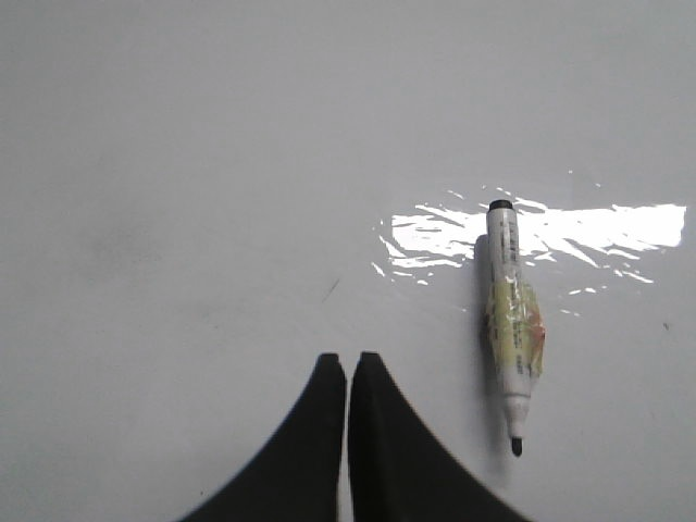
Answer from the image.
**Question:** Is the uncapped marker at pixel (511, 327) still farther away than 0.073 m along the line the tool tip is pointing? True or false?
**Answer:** true

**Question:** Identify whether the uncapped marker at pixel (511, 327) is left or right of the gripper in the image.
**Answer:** right

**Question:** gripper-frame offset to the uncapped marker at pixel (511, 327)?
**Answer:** 0.083 m to the right; 0.062 m down; 0.135 m forward

